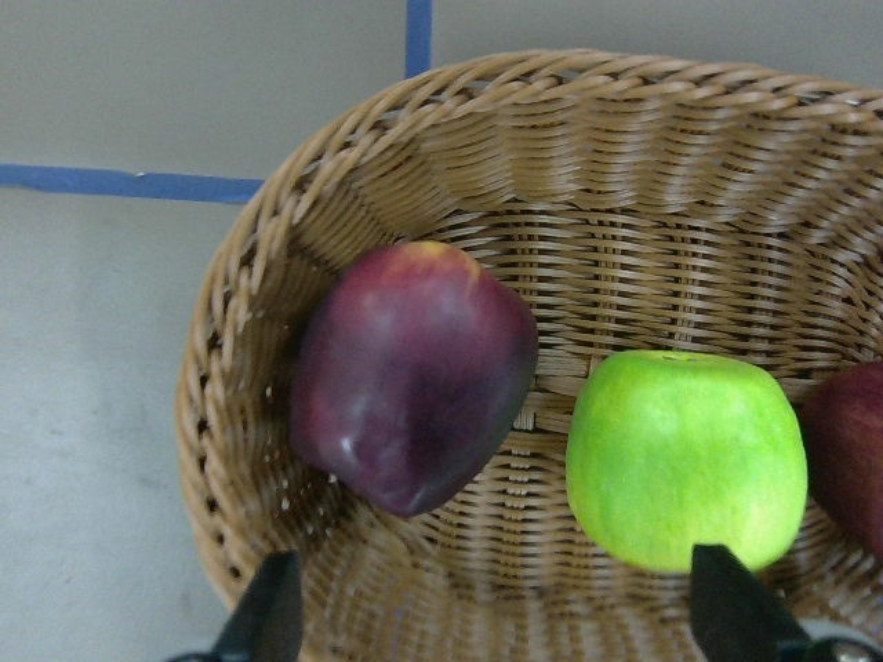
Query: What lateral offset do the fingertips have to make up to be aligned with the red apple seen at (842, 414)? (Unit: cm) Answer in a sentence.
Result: Laterally, the red apple seen at (842, 414) lies away from the gripper tips by 13.8 cm to the right.
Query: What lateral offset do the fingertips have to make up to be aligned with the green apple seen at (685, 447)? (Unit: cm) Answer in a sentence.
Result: Laterally, the green apple seen at (685, 447) lies away from the gripper tips by 6.5 cm to the right.
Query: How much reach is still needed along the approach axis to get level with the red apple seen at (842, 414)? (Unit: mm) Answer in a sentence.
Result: The approach depth from the fingertips to the red apple seen at (842, 414) is about 84 mm.
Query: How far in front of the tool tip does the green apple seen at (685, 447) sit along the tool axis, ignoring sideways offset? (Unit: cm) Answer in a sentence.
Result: To be level with the green apple seen at (685, 447), the gripper must still advance 4.7 cm.
